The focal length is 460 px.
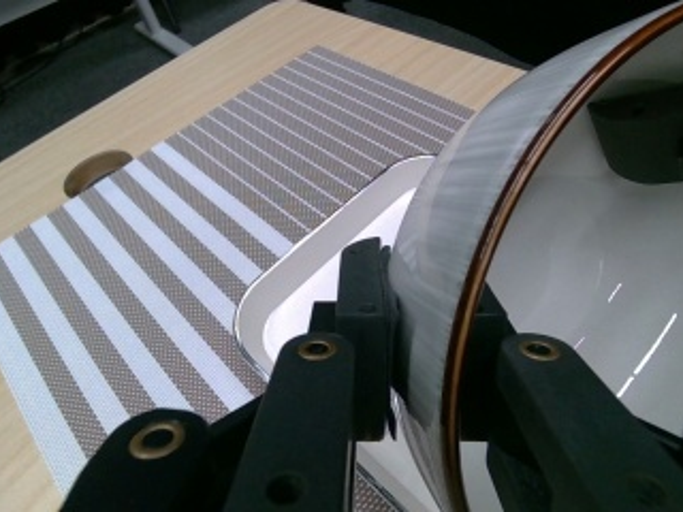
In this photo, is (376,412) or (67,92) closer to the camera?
(376,412)

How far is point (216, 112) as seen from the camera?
1.150ft

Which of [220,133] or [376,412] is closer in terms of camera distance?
[376,412]

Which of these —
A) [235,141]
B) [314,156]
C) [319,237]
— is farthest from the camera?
[235,141]

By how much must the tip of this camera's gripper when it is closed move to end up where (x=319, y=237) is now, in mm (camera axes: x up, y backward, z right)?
(17, -124, -25)

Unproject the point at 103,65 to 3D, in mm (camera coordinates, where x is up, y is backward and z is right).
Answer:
(728, -1794, -904)

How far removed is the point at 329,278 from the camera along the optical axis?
0.781ft

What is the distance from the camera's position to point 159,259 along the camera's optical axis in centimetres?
26.9

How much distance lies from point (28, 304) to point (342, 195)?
0.613 feet

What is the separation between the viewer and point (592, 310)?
15.2 centimetres

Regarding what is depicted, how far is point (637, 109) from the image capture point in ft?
0.280

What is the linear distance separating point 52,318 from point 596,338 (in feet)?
0.863

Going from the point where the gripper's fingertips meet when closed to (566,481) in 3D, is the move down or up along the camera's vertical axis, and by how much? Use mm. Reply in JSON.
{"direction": "down", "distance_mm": 17}

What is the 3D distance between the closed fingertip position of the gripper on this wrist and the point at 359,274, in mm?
21

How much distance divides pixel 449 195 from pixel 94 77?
2.013 metres

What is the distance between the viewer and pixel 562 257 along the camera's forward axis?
0.145 meters

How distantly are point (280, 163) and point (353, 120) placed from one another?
0.059m

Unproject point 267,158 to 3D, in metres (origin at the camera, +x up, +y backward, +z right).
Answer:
(0.064, -0.307, -0.048)

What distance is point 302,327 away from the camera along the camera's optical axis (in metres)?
0.224

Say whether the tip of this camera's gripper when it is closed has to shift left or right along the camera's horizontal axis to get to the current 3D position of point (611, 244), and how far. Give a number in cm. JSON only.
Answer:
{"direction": "right", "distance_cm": 7.1}

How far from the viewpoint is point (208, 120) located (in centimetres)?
34.5

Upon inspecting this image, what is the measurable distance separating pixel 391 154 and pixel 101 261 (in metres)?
0.184

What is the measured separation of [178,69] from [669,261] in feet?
1.273

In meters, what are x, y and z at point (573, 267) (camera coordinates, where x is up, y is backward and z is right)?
(-0.004, -0.148, 0.076)

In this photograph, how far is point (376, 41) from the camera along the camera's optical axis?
37.6 centimetres

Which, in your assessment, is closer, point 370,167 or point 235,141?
point 370,167

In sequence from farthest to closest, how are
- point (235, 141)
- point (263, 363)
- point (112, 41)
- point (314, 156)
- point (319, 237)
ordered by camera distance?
1. point (112, 41)
2. point (235, 141)
3. point (314, 156)
4. point (319, 237)
5. point (263, 363)
